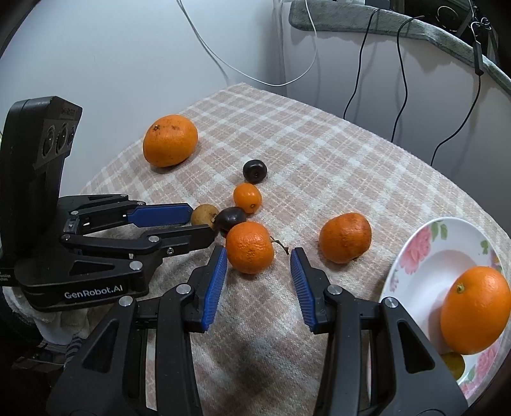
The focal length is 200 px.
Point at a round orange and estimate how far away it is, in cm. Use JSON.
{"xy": [249, 247], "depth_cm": 12.3}
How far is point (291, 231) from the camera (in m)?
0.161
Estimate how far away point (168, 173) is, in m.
0.224
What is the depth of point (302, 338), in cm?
10.9
